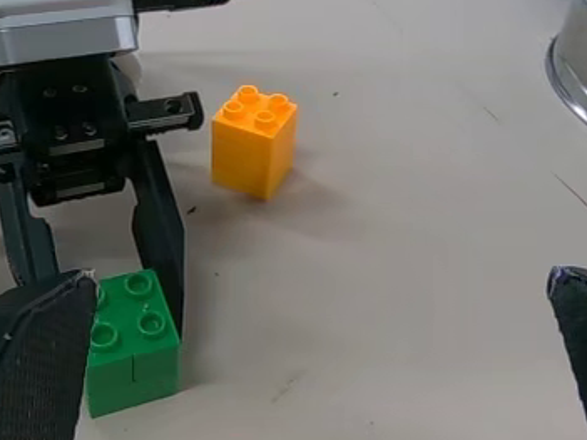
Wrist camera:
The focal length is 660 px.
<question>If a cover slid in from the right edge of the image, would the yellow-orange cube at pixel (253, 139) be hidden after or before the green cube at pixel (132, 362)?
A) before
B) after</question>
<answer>A)</answer>
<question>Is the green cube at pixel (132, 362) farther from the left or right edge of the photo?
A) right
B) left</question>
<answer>A)</answer>
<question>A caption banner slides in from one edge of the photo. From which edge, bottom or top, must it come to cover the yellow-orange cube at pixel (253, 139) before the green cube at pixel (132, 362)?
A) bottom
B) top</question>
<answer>B)</answer>
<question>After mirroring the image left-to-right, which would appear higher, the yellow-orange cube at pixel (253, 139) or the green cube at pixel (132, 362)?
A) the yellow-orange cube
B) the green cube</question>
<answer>A)</answer>
